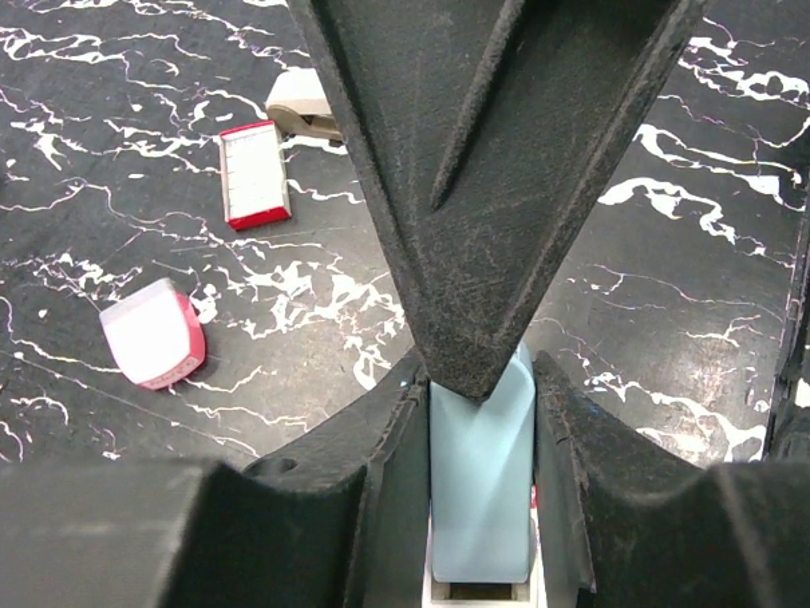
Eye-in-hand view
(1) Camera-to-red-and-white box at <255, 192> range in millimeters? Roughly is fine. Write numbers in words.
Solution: three hundred sixty millimetres
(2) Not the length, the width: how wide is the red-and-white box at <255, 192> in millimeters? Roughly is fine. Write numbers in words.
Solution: thirty-nine millimetres
